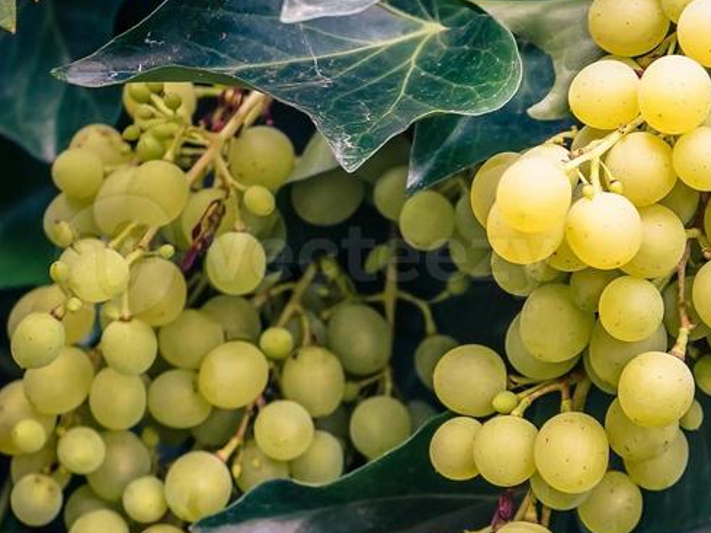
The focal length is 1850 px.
Give me the range from the camera to the bunch of green grapes seen at 167,452. Tell me briefly.
Maybe 416 millimetres.
Estimate the true distance between the ivy leaf seen at 322,55 and the bunch of green grapes seen at 167,452. Tell me briefly.
Around 101 millimetres.
